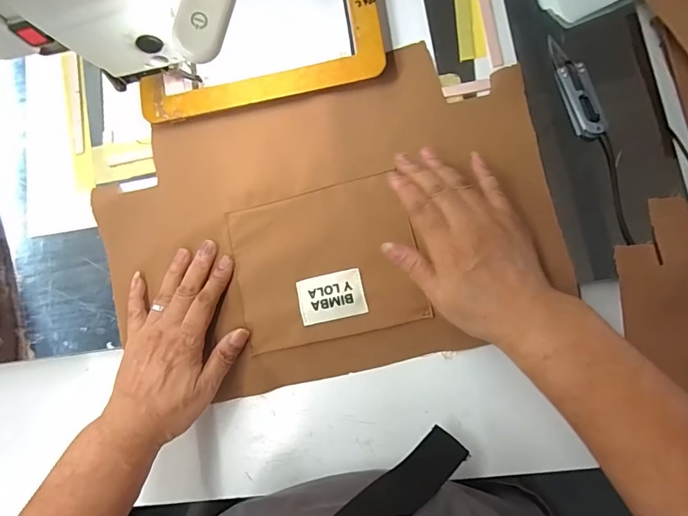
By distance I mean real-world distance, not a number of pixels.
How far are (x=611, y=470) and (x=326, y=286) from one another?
0.799ft

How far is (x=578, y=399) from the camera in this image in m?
0.272

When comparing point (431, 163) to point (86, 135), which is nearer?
point (431, 163)

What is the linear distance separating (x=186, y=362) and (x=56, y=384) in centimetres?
21.1

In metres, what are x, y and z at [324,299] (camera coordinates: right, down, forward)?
(-0.018, 0.037, 0.364)

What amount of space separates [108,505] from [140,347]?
4.68 inches

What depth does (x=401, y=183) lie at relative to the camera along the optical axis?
0.332 metres

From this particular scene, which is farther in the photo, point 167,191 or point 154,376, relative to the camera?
point 167,191

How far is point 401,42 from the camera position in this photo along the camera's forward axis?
0.389m

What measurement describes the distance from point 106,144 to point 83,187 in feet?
0.167

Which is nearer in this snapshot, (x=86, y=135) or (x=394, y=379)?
(x=394, y=379)

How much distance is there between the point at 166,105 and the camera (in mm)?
389

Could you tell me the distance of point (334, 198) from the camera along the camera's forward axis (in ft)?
1.222

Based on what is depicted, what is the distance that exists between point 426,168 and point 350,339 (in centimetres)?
16.4

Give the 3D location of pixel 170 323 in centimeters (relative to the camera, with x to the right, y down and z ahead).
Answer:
(-15.2, 5.7, 35.8)

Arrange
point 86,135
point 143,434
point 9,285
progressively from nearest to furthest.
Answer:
point 143,434 → point 86,135 → point 9,285

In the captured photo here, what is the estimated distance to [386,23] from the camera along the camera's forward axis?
1.288 feet

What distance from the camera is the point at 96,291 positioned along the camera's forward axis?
0.404 meters

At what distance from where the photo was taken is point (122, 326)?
0.385 m

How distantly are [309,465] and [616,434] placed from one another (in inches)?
9.64

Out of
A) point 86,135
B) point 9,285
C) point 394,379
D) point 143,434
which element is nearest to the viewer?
point 143,434

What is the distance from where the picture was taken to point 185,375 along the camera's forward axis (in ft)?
1.130

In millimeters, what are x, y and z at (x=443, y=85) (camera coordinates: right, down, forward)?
(91, -159, 377)
